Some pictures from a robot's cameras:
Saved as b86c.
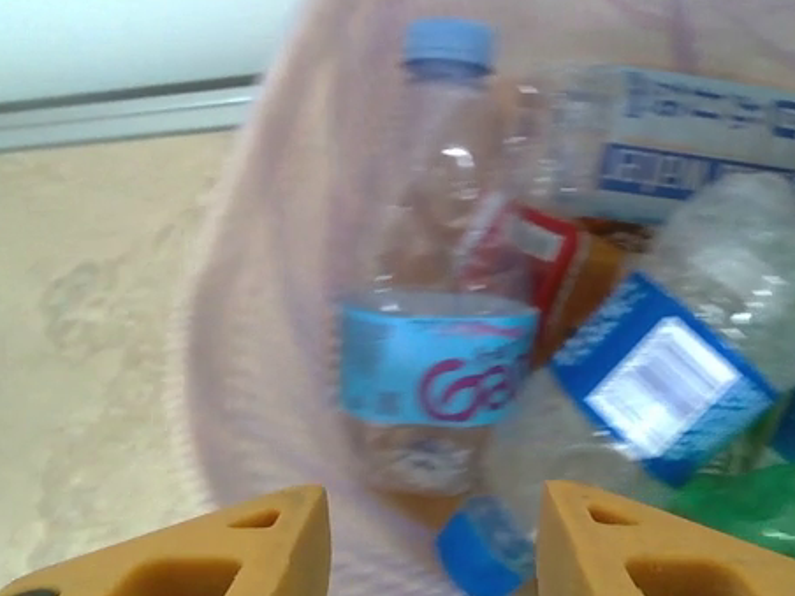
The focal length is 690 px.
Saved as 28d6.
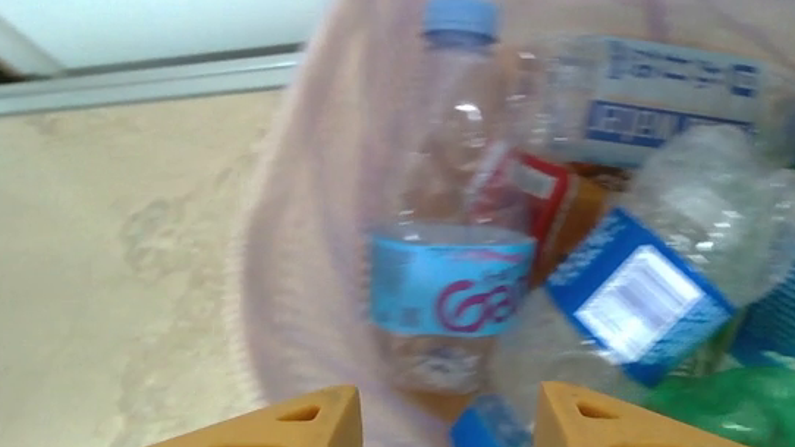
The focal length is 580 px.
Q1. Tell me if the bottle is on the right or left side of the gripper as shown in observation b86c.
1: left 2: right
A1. 2

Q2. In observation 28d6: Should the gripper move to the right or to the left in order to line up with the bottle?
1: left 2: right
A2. 2

